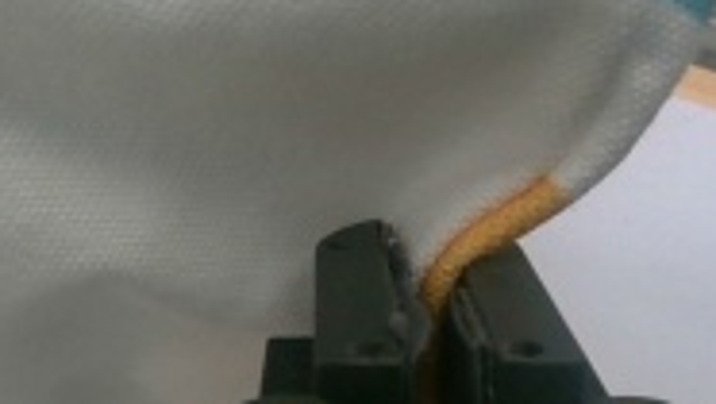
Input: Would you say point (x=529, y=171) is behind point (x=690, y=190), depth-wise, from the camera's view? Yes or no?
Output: No.
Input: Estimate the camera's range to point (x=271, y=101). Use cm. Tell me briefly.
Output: About 9.2 centimetres from the camera.
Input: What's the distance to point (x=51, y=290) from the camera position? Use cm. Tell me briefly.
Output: Point (x=51, y=290) sits about 10.2 centimetres away.
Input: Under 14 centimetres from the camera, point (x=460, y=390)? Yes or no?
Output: Yes.
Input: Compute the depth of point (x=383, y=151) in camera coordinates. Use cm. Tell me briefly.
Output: It's 9.7 centimetres away.
